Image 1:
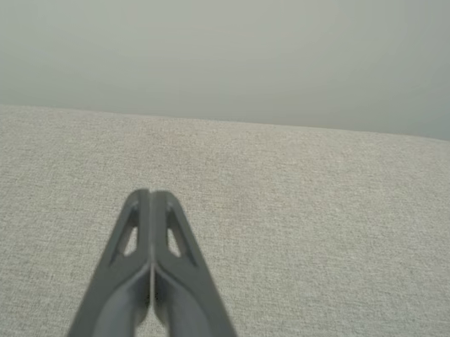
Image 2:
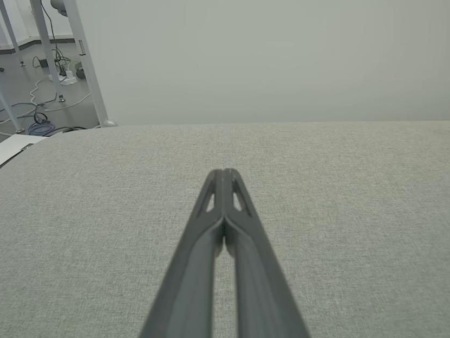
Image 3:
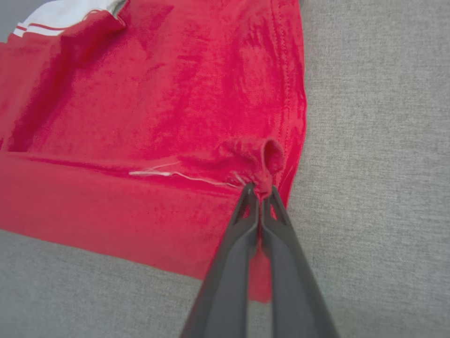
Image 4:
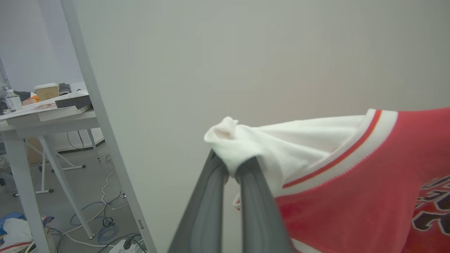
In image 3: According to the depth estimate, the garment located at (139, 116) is 7.3 inches from the camera.
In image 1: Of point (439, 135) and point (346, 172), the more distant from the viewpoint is point (439, 135).
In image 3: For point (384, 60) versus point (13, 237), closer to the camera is point (384, 60).
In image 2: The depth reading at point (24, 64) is 82.4 inches.
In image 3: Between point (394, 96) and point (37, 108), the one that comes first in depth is point (394, 96).
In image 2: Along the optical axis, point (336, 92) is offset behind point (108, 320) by 17.4 inches.
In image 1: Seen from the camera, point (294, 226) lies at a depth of 13.3 inches.
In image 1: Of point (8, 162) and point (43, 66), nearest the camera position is point (8, 162).
